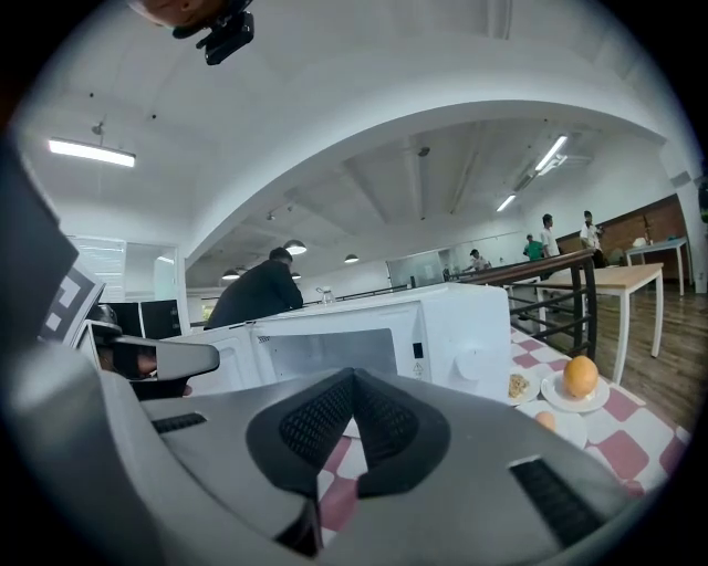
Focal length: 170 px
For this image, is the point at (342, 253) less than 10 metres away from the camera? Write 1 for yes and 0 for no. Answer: 1
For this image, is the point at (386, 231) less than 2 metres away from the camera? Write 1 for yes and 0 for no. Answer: 0
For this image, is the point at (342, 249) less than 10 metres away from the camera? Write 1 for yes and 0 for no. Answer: 1
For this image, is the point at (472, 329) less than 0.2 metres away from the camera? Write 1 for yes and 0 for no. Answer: 1
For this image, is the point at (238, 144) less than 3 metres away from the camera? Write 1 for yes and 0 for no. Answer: 1
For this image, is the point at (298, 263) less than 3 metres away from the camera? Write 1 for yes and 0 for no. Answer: 0
